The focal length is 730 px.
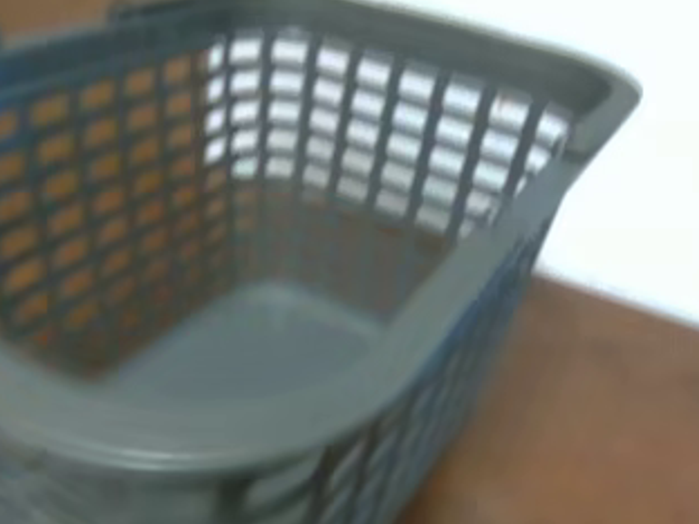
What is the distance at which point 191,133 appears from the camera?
531 mm

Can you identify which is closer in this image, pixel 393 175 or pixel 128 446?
pixel 128 446

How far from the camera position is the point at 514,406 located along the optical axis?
598 mm

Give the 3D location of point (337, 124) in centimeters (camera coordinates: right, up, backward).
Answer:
(-1.0, 10.6, -57.3)

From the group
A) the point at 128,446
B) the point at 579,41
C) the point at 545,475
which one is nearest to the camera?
the point at 128,446

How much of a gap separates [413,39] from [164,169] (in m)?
0.197

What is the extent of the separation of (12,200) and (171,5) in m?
0.168

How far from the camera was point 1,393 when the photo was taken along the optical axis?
0.528 feet

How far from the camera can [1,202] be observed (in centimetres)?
40.0

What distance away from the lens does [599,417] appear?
0.599m

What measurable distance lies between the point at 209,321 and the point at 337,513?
0.357 meters

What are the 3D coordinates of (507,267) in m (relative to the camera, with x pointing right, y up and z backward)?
(0.056, -0.002, -0.261)

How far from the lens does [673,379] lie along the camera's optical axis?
0.656m

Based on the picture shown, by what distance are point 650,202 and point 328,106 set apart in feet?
1.147

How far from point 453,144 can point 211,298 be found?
9.46 inches

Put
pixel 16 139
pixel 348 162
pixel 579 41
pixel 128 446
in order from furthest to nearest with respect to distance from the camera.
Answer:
pixel 579 41
pixel 348 162
pixel 16 139
pixel 128 446

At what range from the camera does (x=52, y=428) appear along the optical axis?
0.509 feet

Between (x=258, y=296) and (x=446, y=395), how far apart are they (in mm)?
285

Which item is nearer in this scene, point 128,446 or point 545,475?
point 128,446

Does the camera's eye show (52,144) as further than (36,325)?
No

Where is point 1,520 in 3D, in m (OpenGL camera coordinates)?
(-0.124, -0.092, -0.251)

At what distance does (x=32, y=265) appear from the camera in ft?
1.419

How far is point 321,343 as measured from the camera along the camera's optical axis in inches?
24.13
